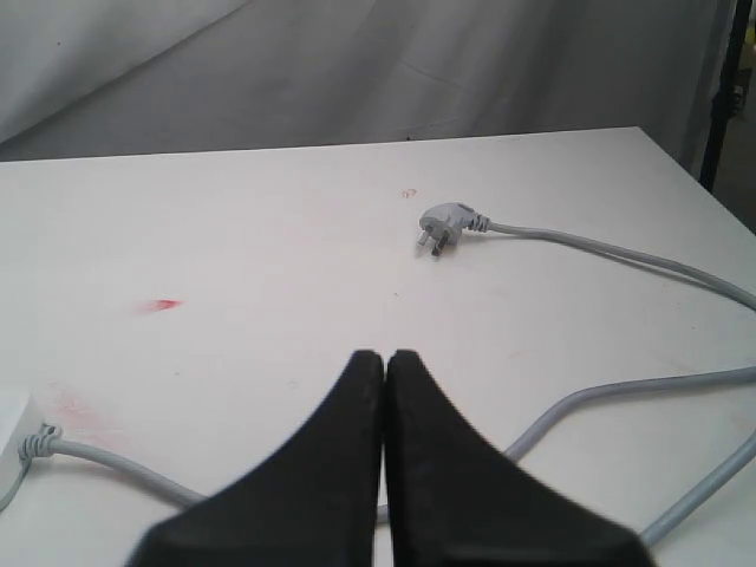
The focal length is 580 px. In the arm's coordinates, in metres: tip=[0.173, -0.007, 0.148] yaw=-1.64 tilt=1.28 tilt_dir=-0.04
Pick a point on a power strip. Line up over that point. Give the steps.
Power strip: at (21, 419)
Where the gripper would land: below the image
Offset right in the image ~ -0.202 m
Offset up in the image ~ 0.126 m
Image right, in the arm's axes = (cos(yaw), sin(yaw)) = (cos(-1.64), sin(-1.64)) = (-0.069, -0.998)
Image up, in the arm's axes = (-sin(yaw), cos(yaw)) = (0.998, -0.069)
Move = offset right * image right + offset up * image up = -0.202 * (-0.069, -0.998) + 0.126 * (0.998, -0.069) = (0.140, 0.193) m
Target = tip + move = (0.173, -0.007) + (0.140, 0.193) = (0.313, 0.186) m
Distance to move = sqrt(0.140**2 + 0.193**2) = 0.238 m
Lined up before moving (within 0.02 m)? 0.238 >= 0.02, so no
